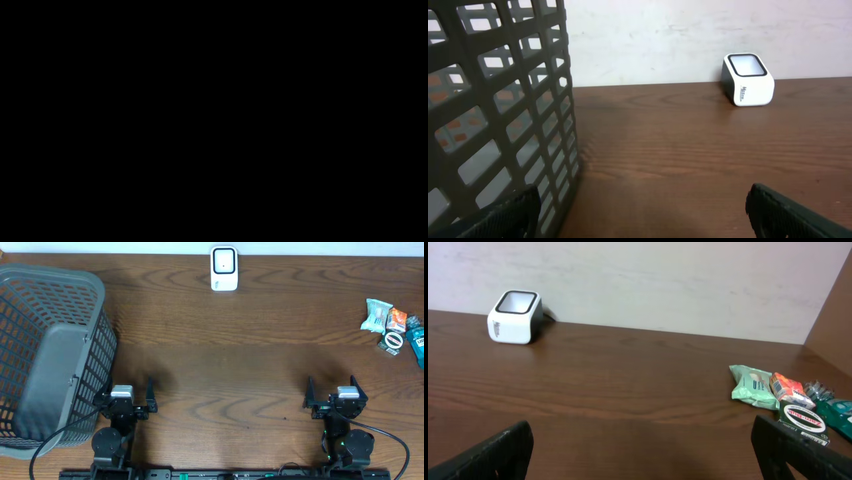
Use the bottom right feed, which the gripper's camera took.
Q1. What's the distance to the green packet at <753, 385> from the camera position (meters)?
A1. 0.377 meters

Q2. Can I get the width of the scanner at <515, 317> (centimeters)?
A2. 11.8 centimeters

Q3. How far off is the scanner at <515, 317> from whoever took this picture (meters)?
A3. 0.440 meters

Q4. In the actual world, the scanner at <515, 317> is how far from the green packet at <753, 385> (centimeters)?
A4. 48.0 centimeters

